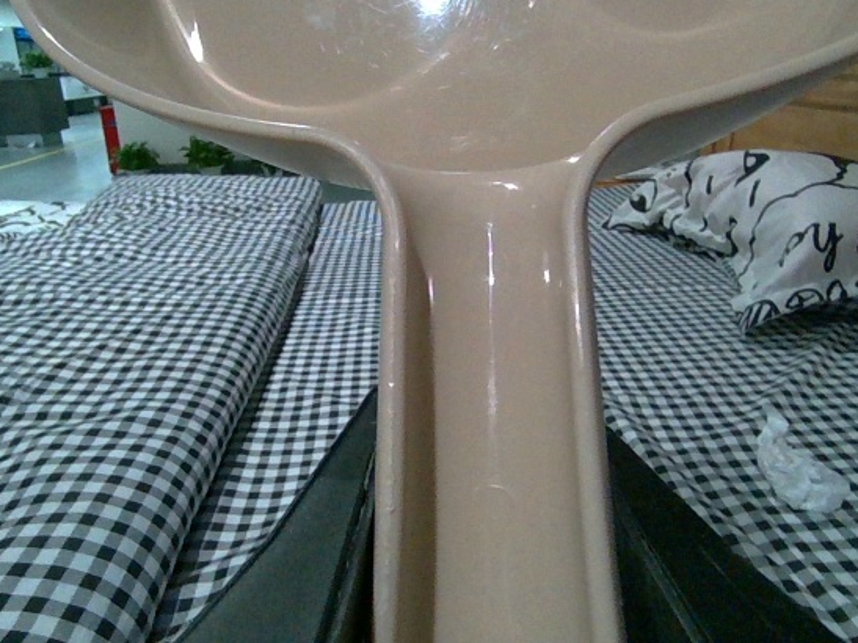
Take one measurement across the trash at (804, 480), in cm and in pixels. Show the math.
Actual span ≈ 9.3 cm
Opposite edges: (760, 436), (833, 509)
Span in the image = √((833 - 760)² + (509 - 436)²) = 103 px
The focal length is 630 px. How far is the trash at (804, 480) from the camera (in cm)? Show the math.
Depth = focal length · actual span / span in the image = 630 · 9.3 / 103 = 56.9 cm
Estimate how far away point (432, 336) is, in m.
0.087
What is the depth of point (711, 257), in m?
1.077
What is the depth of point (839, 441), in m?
0.611
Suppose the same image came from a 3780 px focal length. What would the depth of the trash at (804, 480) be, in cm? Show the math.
Depth = focal length · actual span / span in the image = 3780 · 9.3 / 103 = 341.3 cm
